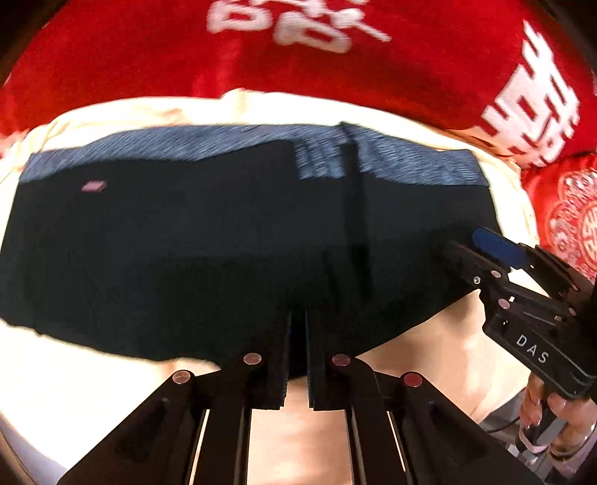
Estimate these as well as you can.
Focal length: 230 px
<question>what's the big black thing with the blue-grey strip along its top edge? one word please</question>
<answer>garment</answer>
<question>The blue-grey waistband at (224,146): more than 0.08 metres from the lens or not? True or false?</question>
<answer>True.</answer>
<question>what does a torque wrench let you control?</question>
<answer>how tightly a bolt is turned</answer>
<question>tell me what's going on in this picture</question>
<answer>a black piece of clothing with a blue-grey band lies on cream fabric in front of red fabric with white characters, with black gripper jaws at the bottom and another gripper held by a hand at the right.</answer>
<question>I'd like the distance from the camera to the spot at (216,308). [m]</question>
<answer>0.150 metres or so.</answer>
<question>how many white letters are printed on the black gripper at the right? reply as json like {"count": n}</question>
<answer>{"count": 3}</answer>
